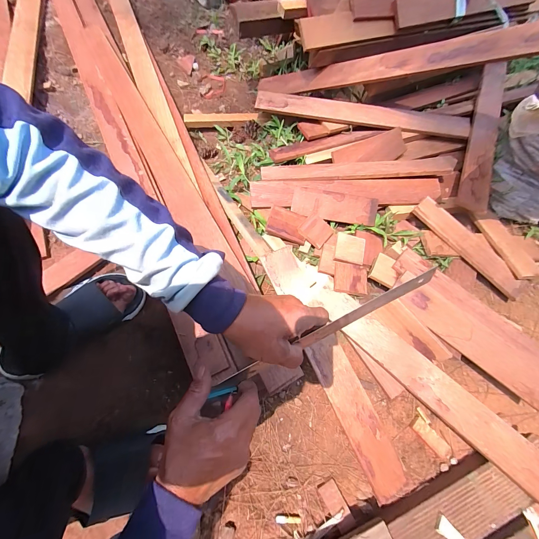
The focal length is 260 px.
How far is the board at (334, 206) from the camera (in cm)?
59.6
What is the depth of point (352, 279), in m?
0.52
